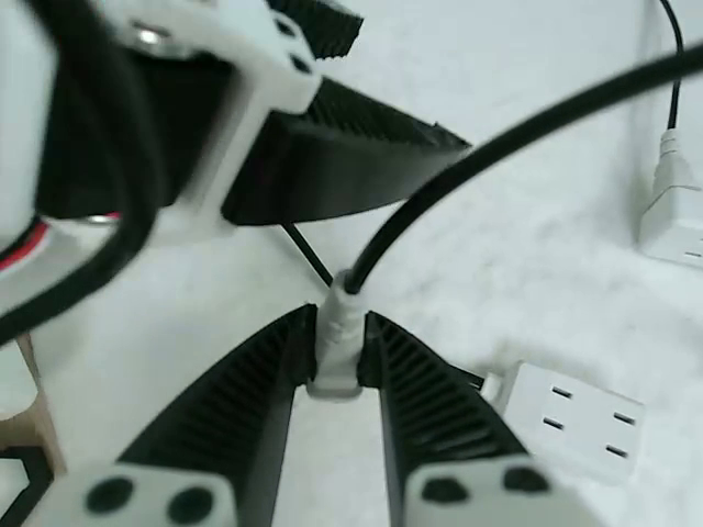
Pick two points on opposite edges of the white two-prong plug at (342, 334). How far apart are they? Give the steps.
Actual size: about 1.3 cm
Endpoints: (317, 333), (364, 336)
Size in the image = sqrt((364 - 317)^2 + (336 - 333)^2) = 47 px
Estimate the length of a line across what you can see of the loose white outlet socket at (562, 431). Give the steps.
Actual size: about 3.2 cm
Endpoints: (552, 462), (581, 381)
Size in the image = sqrt((581 - 552)^2 + (462 - 381)^2) = 86 px
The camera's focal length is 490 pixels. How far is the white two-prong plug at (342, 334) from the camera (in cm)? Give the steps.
Distance = focal length * actual size / size in the image = 490 * 1.3 / 47 = 13.6 cm
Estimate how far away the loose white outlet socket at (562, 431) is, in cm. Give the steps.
Distance = focal length * actual size / size in the image = 490 * 3.2 / 86 = 18.2 cm
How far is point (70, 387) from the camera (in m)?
0.185
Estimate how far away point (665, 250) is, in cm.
22.3
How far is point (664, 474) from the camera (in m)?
0.194
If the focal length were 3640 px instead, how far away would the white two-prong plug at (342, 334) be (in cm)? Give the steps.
Distance = focal length * actual size / size in the image = 3640 * 1.3 / 47 = 100.7 cm
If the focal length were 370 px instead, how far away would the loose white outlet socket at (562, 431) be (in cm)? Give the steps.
Distance = focal length * actual size / size in the image = 370 * 3.2 / 86 = 13.8 cm
